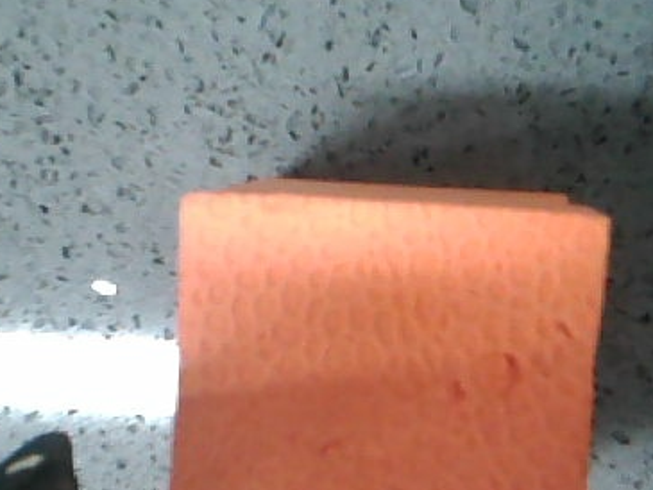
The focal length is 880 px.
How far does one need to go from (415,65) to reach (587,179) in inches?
1.65

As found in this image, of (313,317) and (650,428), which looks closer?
(313,317)

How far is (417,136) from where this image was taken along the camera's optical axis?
18.1cm

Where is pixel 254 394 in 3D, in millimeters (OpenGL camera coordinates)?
(-10, -21, -127)

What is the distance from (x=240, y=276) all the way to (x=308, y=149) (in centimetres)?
6.4

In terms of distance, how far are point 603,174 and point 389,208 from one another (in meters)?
0.073

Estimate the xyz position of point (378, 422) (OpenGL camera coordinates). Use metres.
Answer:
(0.007, -0.025, -0.124)

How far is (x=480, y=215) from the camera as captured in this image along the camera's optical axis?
0.120 metres

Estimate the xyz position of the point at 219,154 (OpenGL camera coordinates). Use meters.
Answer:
(-0.023, 0.019, -0.187)

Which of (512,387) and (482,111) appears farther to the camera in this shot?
(482,111)

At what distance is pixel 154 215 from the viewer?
0.624 ft

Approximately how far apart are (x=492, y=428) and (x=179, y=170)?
3.75 inches

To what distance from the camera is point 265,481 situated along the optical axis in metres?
0.127

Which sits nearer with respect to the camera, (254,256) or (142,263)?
(254,256)

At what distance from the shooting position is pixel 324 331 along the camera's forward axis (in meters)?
0.124

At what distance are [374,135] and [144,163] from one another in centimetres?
5.0

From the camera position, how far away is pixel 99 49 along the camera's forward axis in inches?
7.42

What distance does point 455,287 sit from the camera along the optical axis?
0.121 metres

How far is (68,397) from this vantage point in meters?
0.197

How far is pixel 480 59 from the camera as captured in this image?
17.8 centimetres

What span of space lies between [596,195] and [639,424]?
0.159 feet
